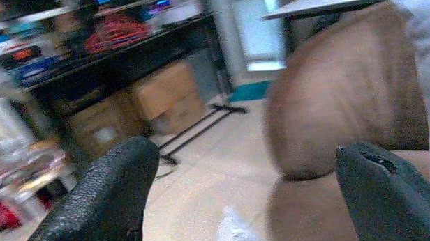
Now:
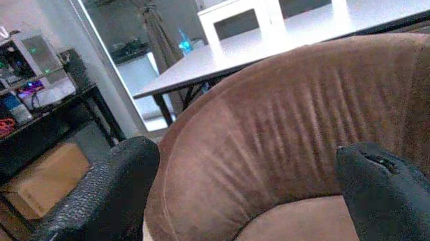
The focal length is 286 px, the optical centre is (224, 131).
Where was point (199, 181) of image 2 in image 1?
[324, 100]
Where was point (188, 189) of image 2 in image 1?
[313, 103]
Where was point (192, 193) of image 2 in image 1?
[315, 109]
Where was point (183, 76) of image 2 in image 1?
[318, 3]
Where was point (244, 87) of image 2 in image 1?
[397, 15]
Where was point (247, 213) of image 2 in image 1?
hidden
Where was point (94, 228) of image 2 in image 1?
on the gripper
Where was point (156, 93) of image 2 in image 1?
[288, 16]
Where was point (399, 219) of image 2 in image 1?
on the gripper
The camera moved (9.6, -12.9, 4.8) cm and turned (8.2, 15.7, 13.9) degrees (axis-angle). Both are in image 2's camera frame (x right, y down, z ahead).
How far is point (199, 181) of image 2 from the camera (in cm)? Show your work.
Match in image 1: (324, 100)
Lens distortion: small
Corrected for the turn = (324, 100) rotated by (-8.2, -15.7, -13.9) degrees = (237, 129)
Parallax in y = 129 - 181 = -52 px
Pixels from centre = 129 - 131 = -2 px
Depth = (focal length * move down - pixels from centre * move ahead) / parallax = (286 * (-12.9) - (-2) * 4.8) / (-52) = (-3689.4 - (-9.6)) / (-52) = -3679.8 / (-52) = 70.8 cm
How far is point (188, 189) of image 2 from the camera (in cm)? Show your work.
Match in image 1: (313, 103)
Lens distortion: small
Corrected for the turn = (313, 103) rotated by (-8.2, -15.7, -13.9) degrees = (228, 134)
Parallax in y = 134 - 189 = -55 px
Pixels from centre = 134 - 131 = 3 px
Depth = (focal length * move down - pixels from centre * move ahead) / parallax = (286 * (-12.9) - 3 * 4.8) / (-55) = (-3689.4 - 14.4) / (-55) = -3703.8 / (-55) = 67.3 cm
